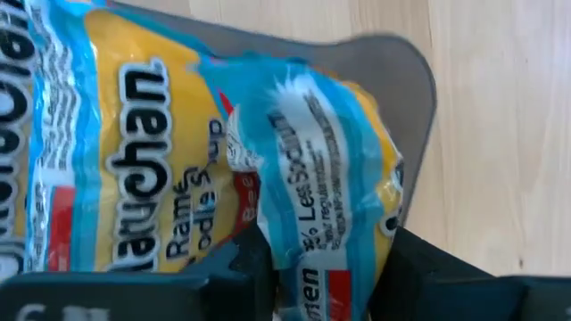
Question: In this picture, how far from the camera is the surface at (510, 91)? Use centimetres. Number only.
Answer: 17.5

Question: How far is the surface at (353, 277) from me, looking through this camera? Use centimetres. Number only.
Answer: 6.9

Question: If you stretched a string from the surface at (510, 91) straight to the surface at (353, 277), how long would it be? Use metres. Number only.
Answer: 0.176

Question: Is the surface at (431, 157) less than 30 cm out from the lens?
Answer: Yes

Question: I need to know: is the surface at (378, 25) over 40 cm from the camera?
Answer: No

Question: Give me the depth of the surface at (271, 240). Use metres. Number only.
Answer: 0.073

